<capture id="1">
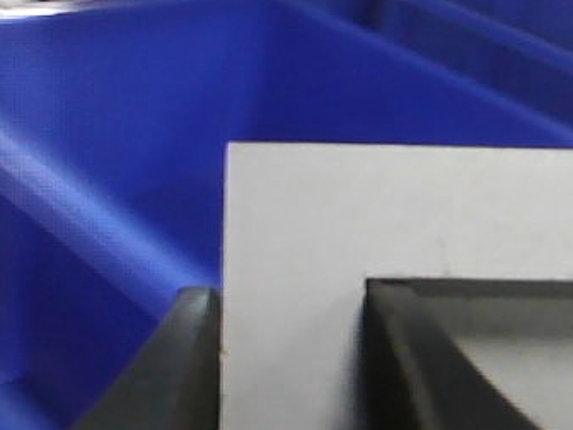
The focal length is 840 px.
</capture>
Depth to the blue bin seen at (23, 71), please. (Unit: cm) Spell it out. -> Fifty-nine centimetres.
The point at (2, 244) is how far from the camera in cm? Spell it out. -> Forty-eight centimetres.
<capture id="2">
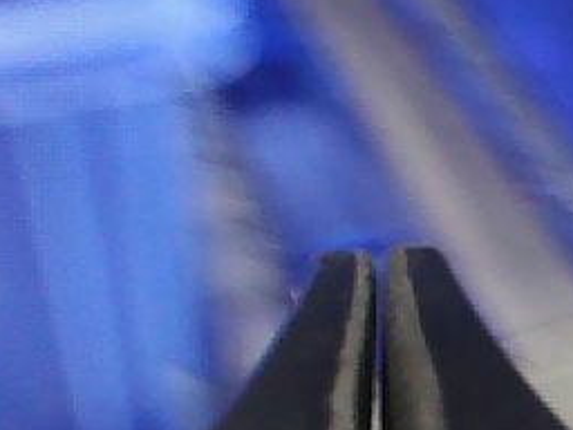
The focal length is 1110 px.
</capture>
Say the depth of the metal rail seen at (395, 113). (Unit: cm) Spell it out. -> Forty-nine centimetres.
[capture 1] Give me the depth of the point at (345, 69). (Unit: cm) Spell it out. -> Seventy centimetres.
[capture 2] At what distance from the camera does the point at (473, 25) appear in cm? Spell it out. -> Fifty-three centimetres.
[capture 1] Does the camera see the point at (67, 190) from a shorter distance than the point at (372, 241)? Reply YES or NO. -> NO.
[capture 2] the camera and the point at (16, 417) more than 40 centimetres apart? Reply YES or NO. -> NO.
